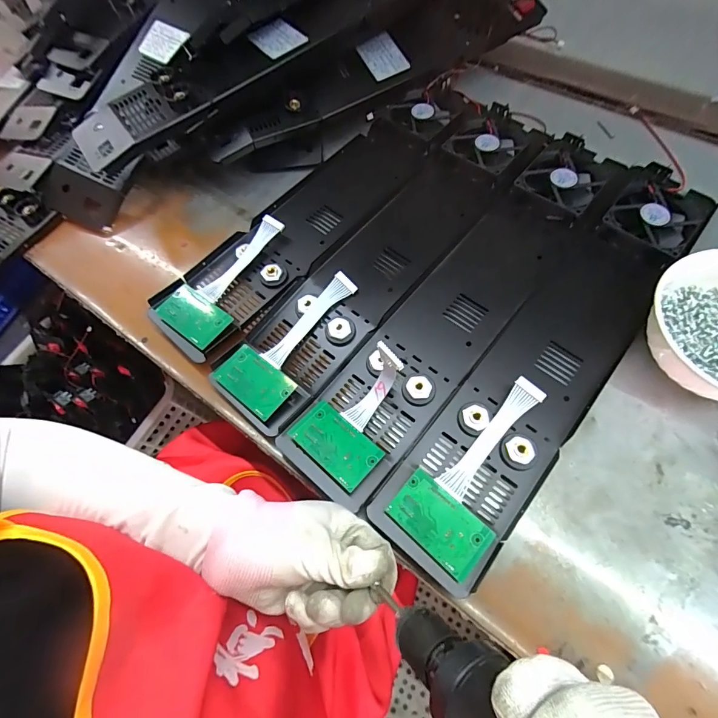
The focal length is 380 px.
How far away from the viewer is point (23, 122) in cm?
53.9

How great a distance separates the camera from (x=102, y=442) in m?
0.31

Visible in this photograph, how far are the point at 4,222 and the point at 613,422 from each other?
29.23 inches

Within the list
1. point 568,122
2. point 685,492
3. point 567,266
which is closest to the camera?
point 685,492

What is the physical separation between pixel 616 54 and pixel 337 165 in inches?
17.67

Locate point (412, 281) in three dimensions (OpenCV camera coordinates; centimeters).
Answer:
(5.7, -8.3, 40.0)

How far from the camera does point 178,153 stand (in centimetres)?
49.0

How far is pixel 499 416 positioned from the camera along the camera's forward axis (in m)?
0.33

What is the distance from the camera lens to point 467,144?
1.477 feet

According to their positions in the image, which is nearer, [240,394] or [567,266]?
[240,394]

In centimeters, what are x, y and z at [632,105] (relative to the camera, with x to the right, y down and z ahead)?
(36.3, -33.6, 49.9)

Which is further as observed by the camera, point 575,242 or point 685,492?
point 575,242

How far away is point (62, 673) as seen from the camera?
0.570 feet

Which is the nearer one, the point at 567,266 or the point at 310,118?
the point at 567,266

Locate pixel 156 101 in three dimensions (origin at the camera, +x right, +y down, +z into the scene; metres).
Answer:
(-0.234, -0.297, 0.435)

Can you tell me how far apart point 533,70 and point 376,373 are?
1.740 ft

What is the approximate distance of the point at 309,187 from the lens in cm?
47.1

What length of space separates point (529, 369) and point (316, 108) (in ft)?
1.36

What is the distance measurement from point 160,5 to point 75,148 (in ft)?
0.80

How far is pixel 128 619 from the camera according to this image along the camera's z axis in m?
0.20

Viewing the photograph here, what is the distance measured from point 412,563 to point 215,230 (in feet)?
1.41

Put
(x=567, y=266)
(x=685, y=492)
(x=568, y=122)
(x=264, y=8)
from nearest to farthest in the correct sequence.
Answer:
1. (x=685, y=492)
2. (x=567, y=266)
3. (x=264, y=8)
4. (x=568, y=122)

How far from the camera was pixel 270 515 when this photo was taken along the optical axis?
0.26 metres
